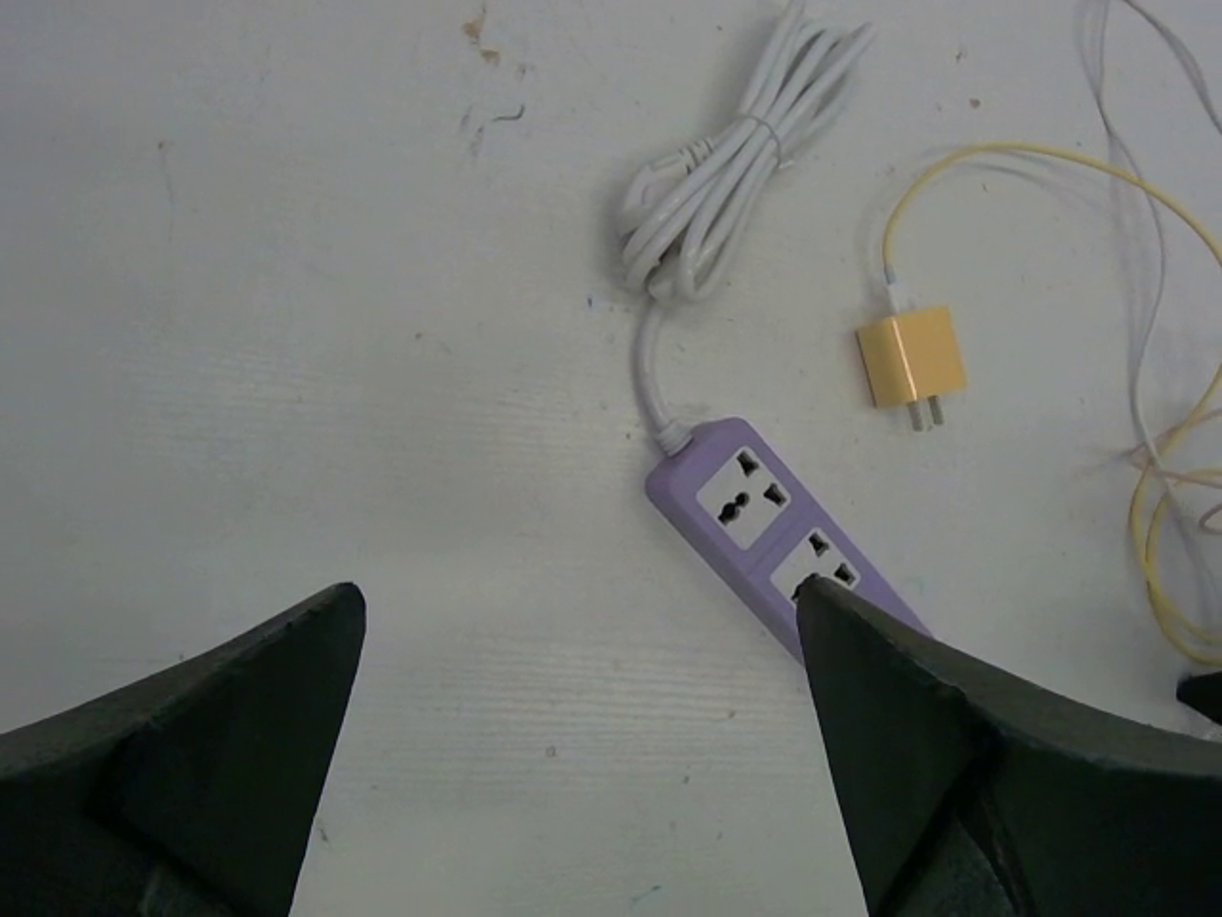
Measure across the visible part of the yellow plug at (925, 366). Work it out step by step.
Real size ~ 4.4 cm
Edge pixels: (869, 382), (959, 358)
Size in pixels = sqrt((959 - 869)**2 + (382 - 358)**2) = 93 px
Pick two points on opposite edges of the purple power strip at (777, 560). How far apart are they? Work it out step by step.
Real size ~ 5.4 cm
Edge pixels: (739, 595), (828, 514)
Size in pixels = sqrt((828 - 739)**2 + (595 - 514)**2) = 120 px
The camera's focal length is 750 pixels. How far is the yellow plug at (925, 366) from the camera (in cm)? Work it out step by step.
Distance from the camera = focal length * real size / size in pixels = 750 * 4.4 / 93 = 35.5 cm
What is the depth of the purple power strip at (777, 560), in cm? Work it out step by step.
Distance from the camera = focal length * real size / size in pixels = 750 * 5.4 / 120 = 33.8 cm
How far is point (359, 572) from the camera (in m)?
0.308
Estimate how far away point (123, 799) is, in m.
0.073
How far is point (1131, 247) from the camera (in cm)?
42.8
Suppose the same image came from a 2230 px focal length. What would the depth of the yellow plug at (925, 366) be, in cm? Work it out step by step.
Distance from the camera = focal length * real size / size in pixels = 2230 * 4.4 / 93 = 105.5 cm
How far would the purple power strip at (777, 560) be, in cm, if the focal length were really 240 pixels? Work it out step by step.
Distance from the camera = focal length * real size / size in pixels = 240 * 5.4 / 120 = 10.8 cm
